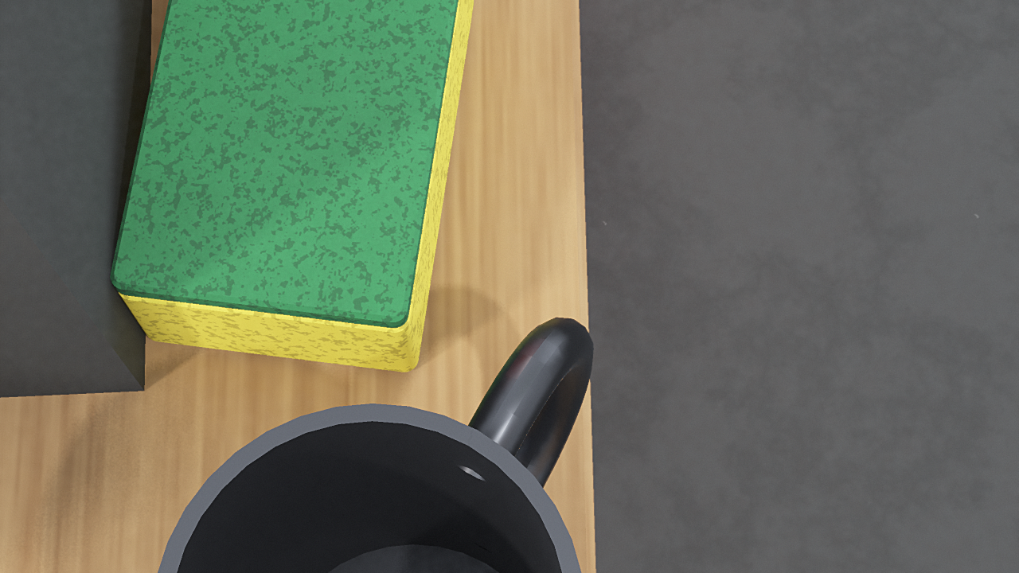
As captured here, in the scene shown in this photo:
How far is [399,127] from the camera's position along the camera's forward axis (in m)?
0.400

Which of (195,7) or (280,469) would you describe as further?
(195,7)

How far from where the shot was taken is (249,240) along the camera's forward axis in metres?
0.392

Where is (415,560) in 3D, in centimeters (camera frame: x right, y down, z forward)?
(-2.0, 5.9, 40.6)

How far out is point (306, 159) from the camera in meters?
0.398

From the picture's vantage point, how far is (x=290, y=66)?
40.5 cm

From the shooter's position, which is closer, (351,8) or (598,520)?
(351,8)

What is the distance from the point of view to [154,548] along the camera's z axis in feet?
1.351

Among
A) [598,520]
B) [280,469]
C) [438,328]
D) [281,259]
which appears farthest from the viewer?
[598,520]

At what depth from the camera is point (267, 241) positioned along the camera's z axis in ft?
1.286

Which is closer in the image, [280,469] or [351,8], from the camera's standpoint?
[280,469]

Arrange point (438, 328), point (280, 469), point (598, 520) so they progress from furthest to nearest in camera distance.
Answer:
1. point (598, 520)
2. point (438, 328)
3. point (280, 469)

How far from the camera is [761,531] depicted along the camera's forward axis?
1207mm

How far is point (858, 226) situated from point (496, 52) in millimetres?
858

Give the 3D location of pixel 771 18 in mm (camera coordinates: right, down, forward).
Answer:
(185, -189, 1324)

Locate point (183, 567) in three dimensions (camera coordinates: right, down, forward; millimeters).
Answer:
(-53, 45, 303)

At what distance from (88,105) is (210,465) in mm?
88

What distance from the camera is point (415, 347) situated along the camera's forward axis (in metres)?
0.414

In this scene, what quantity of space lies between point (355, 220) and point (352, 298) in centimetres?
1.7

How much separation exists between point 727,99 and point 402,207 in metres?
0.934

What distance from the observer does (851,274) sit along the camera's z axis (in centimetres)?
126.2

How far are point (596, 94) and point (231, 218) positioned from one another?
92.9cm

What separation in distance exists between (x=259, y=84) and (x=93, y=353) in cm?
6.7
